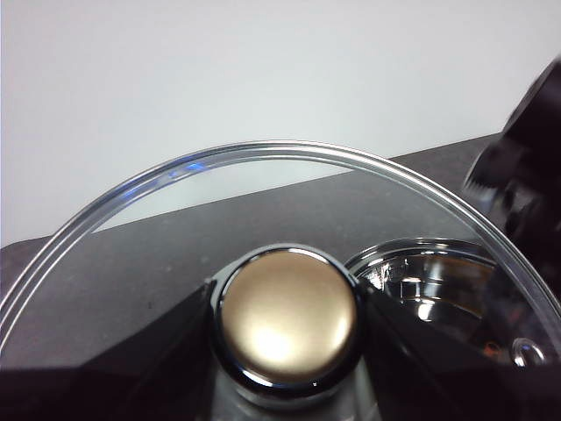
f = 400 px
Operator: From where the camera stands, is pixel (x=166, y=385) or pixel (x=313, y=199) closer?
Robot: Pixel (x=166, y=385)
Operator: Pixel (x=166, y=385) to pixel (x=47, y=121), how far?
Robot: 77.0 centimetres
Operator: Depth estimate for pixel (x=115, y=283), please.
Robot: 70.1 centimetres
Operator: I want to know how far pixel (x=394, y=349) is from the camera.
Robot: 9.4 centimetres
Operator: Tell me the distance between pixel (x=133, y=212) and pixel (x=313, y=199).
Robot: 38.5 centimetres
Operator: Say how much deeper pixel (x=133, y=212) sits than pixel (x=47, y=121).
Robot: 14.2 centimetres
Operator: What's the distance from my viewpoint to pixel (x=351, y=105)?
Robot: 83.3 centimetres
